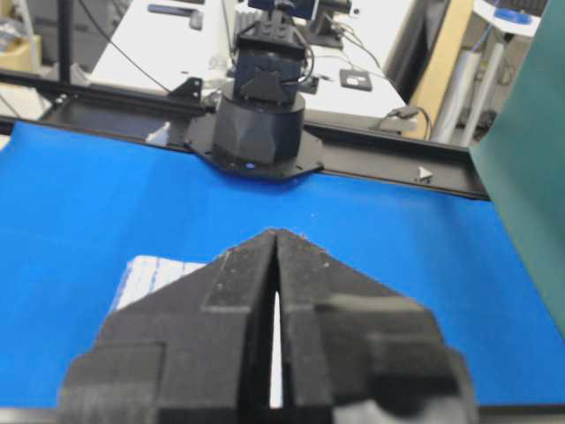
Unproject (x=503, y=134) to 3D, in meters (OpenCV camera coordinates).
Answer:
(0.298, -0.114, 0.759)

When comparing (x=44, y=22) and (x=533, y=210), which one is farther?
(x=44, y=22)

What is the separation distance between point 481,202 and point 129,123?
0.55 m

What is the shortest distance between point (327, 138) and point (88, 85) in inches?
16.61

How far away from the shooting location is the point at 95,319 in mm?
511

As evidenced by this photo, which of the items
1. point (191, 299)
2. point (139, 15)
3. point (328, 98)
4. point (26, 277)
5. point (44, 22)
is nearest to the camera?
point (191, 299)

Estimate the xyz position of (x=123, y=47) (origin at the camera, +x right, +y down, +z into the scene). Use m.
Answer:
(-0.326, -0.363, 1.203)

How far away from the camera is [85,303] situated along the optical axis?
1.728 feet

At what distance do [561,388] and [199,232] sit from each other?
401 mm

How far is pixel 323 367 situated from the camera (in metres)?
0.07

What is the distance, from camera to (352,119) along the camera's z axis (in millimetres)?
1115

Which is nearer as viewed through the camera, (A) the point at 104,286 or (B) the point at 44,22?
(A) the point at 104,286

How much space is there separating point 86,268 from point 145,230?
0.09 metres

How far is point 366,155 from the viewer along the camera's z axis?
3.060 ft

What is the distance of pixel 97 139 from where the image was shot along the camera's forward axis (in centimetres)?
80.7

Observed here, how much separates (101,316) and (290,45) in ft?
1.24

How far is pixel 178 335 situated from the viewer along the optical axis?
7.8 cm

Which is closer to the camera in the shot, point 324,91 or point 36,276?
point 36,276

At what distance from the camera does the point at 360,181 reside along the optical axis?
2.752ft

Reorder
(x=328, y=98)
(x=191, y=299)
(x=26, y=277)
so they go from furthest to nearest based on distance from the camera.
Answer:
(x=328, y=98)
(x=26, y=277)
(x=191, y=299)

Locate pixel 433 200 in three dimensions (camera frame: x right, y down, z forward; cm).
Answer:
(22.3, -2.9, 82.8)

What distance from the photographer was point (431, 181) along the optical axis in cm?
89.1

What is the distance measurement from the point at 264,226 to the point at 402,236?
0.18 meters
